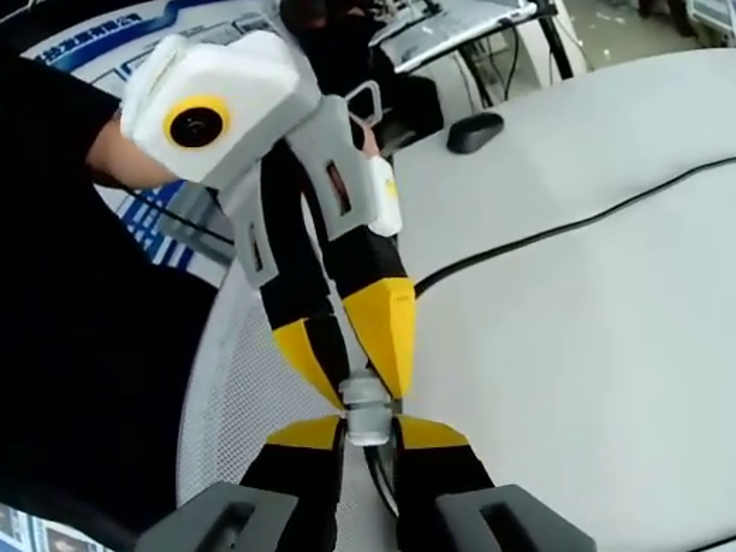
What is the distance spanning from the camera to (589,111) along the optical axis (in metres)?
0.293

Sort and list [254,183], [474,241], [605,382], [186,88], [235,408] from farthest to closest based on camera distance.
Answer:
[474,241], [235,408], [605,382], [254,183], [186,88]

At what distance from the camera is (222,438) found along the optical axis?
7.93 inches

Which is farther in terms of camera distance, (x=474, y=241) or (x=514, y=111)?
(x=514, y=111)

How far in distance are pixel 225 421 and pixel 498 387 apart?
23.0 cm

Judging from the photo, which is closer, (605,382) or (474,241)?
(605,382)

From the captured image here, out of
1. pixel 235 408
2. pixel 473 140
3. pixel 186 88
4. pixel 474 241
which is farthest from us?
pixel 473 140

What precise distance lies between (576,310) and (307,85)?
0.250 m

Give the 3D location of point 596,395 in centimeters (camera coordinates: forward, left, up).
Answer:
(16.3, -17.2, -9.0)

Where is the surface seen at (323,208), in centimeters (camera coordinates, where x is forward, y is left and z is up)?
(12.1, 1.8, 2.8)

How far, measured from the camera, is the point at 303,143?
0.123 metres

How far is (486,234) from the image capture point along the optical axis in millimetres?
308

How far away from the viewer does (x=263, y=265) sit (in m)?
0.135

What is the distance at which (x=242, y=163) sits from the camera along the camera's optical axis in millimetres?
128

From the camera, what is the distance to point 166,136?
0.085 meters

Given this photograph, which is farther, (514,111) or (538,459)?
(514,111)

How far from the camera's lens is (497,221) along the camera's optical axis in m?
0.307

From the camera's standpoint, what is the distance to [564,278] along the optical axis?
0.229 m

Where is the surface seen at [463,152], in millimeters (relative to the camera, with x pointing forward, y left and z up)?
(393, -140, 179)

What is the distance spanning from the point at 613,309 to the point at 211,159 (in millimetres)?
292

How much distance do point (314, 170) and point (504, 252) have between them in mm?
224

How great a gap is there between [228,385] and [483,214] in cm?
32.1

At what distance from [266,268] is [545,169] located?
1.095ft
